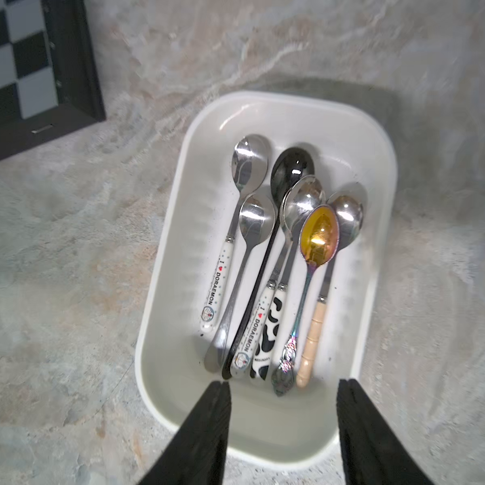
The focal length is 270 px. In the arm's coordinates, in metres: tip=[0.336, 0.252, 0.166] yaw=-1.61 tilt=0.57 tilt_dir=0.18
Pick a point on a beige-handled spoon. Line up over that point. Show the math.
Beige-handled spoon: pixel (345, 203)
Going straight down, the gripper lands at: (298, 316)
Gap right in the picture: about 0.040 m
Gap up in the picture: about 0.092 m
Picture right, in the arm's axes = (cos(yaw), sin(yaw)) = (cos(-1.61), sin(-1.61)) = (-0.039, -0.999)
Picture up, in the arm's axes = (-sin(yaw), cos(yaw)) = (0.999, -0.039)
Move = gap right * picture right + gap up * picture up = 0.040 * (-0.039, -0.999) + 0.092 * (0.999, -0.039) = (0.090, -0.044) m
New position = tip + move = (0.336, 0.252) + (0.090, -0.044) = (0.426, 0.208) m
Distance to move = sqrt(0.090^2 + (-0.044)^2) = 0.100 m
Lined up to begin with (within 0.02 m)? 0.100 >= 0.02, so no
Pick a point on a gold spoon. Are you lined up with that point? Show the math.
Gold spoon: pixel (318, 239)
Going straight down, the gripper lands at: (298, 316)
Gap right in the picture: about 0.018 m
Gap up in the picture: about 0.062 m
Picture right, in the arm's axes = (cos(yaw), sin(yaw)) = (cos(-1.61), sin(-1.61)) = (-0.039, -0.999)
Picture up, in the arm's axes = (-sin(yaw), cos(yaw)) = (0.999, -0.039)
Move = gap right * picture right + gap up * picture up = 0.018 * (-0.039, -0.999) + 0.062 * (0.999, -0.039) = (0.061, -0.020) m
New position = tip + move = (0.336, 0.252) + (0.061, -0.020) = (0.397, 0.232) m
Distance to move = sqrt(0.061^2 + (-0.020)^2) = 0.064 m
Lined up (within 0.02 m)? 0.064 >= 0.02, so no
